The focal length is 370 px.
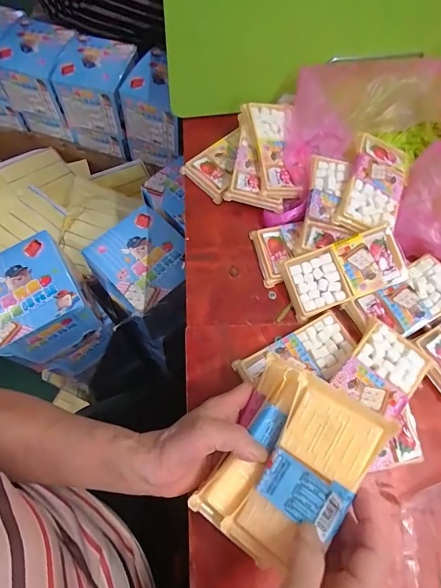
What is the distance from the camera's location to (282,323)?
44.5 centimetres

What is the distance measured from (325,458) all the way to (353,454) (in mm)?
21

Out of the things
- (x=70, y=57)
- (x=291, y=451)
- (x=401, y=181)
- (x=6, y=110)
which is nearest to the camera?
(x=291, y=451)

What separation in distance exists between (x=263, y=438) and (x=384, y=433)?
0.307 feet

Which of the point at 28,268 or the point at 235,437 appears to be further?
the point at 28,268

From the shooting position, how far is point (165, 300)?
0.609 meters

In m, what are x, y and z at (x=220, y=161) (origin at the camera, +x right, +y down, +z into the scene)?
(0.000, -0.186, 0.526)

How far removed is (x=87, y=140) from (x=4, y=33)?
29.5cm

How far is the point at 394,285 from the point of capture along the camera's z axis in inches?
17.25

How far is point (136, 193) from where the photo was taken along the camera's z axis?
3.408ft

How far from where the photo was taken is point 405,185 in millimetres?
472

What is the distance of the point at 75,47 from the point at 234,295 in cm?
81.3

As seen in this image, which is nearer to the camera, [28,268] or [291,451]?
[291,451]

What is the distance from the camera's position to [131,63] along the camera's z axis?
86.6 centimetres

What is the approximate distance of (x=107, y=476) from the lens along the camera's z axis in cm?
30.5

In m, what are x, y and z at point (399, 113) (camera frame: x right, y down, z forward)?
(0.236, -0.238, 0.492)

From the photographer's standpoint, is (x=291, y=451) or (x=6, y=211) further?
(x=6, y=211)

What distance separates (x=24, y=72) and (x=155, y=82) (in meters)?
0.311

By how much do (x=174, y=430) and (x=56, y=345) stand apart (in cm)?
40.6

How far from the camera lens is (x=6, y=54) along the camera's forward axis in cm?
87.3

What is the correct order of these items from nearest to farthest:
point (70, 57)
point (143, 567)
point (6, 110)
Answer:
1. point (143, 567)
2. point (70, 57)
3. point (6, 110)

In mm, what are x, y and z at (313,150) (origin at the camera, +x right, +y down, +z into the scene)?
(121, -188, 488)

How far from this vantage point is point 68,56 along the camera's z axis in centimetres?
88.4
